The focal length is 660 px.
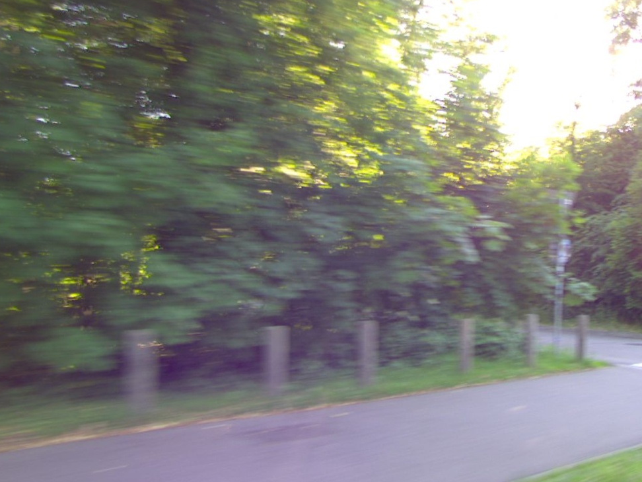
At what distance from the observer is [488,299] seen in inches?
478

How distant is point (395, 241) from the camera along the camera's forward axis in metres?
9.33

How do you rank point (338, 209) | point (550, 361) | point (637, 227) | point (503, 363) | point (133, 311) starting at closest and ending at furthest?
point (133, 311), point (338, 209), point (503, 363), point (550, 361), point (637, 227)

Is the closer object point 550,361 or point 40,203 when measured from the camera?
point 40,203

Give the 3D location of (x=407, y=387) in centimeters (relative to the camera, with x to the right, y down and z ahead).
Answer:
(114, 185, 840)

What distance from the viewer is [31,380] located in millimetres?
7256

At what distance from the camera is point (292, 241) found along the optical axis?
9.04 metres

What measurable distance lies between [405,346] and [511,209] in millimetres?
3706

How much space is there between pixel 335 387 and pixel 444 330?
412 centimetres

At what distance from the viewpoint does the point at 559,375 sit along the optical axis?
9.71m

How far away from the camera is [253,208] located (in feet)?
27.4

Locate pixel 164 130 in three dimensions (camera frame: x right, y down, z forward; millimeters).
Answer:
(-1814, -1229, 7973)

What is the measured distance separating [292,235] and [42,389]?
3606 mm

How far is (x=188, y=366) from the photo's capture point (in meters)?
8.83

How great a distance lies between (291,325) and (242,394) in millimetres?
1816

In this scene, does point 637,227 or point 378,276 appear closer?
point 378,276

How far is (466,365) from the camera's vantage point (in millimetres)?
9450

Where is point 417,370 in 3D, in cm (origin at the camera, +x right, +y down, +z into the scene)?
(145, 186, 958)

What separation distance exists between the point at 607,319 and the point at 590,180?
9.60 meters

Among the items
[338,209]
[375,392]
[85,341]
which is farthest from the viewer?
[338,209]

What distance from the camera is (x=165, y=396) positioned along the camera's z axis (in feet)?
24.0

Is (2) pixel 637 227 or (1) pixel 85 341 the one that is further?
(2) pixel 637 227

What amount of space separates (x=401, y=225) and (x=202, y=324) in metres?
3.34
